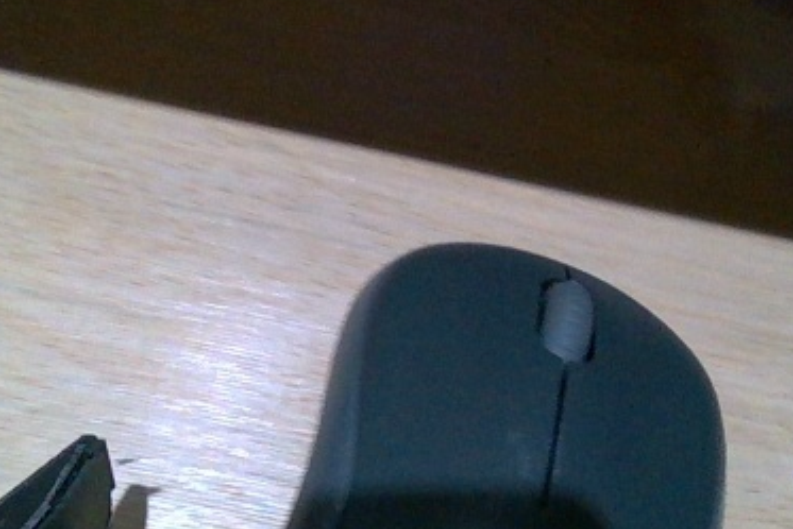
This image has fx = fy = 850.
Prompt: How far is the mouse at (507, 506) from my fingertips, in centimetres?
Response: approx 0.9 centimetres

